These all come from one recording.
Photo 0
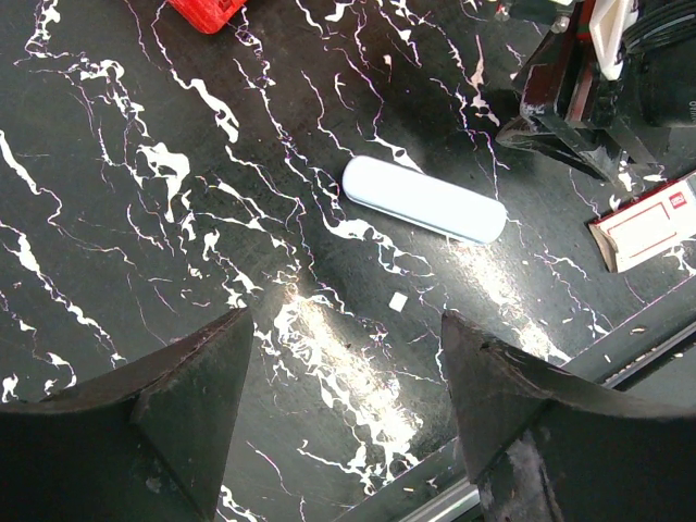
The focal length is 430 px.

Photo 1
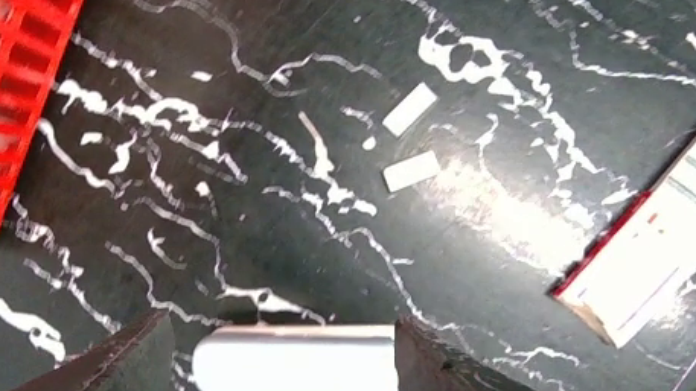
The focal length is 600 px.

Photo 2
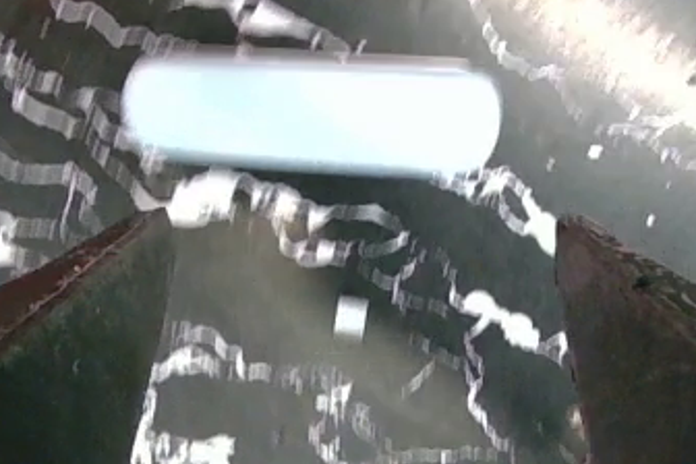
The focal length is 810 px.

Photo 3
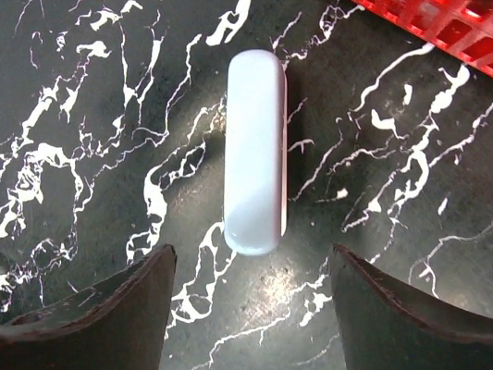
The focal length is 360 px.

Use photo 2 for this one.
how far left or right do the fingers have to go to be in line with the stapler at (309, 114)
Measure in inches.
Left 0.6in.
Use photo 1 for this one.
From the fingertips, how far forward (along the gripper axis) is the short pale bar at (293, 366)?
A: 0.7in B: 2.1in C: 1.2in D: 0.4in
B
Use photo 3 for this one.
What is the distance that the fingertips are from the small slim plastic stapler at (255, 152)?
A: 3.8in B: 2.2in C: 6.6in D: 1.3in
B
